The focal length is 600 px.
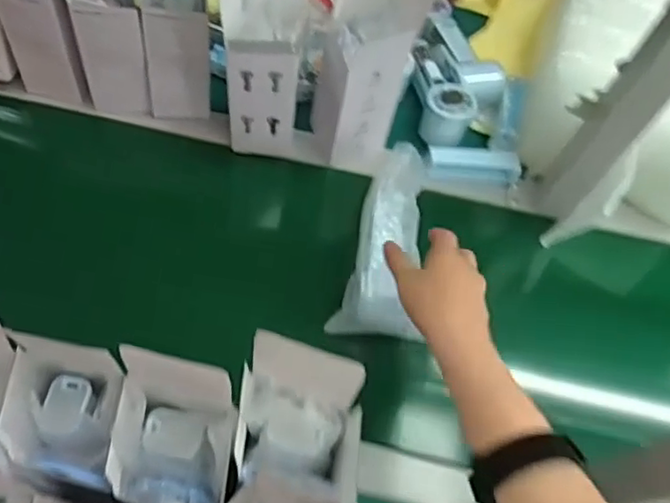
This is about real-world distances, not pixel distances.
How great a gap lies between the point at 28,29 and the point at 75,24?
82 millimetres

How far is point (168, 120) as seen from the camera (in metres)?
0.719

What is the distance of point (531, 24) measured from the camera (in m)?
0.857

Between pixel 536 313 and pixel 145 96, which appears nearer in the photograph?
pixel 145 96

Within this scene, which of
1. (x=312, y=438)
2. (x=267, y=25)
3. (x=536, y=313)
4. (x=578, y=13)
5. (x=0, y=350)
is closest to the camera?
(x=0, y=350)

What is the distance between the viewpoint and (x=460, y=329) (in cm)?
41.4

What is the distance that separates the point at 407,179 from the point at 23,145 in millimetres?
643

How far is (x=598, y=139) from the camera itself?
2.018ft

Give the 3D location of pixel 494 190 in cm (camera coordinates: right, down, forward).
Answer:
(18.5, -7.3, 73.7)

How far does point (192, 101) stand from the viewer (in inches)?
27.69

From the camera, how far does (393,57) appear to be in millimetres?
607

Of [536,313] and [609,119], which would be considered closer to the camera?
[609,119]

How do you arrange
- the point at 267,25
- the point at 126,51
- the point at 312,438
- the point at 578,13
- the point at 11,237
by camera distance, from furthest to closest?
the point at 11,237 > the point at 578,13 > the point at 126,51 > the point at 267,25 > the point at 312,438

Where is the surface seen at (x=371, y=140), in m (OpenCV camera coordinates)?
(0.041, -0.128, 0.702)

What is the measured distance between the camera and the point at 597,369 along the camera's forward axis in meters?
0.944

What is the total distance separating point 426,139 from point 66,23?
1.433ft

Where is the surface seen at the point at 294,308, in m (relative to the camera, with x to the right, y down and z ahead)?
(-0.060, 0.080, 0.863)

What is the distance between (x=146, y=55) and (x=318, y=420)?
447mm

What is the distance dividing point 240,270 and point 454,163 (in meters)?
0.331

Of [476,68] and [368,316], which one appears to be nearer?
[368,316]

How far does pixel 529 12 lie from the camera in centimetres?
86.2

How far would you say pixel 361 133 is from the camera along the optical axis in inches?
27.05

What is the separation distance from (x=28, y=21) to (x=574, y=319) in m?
0.793
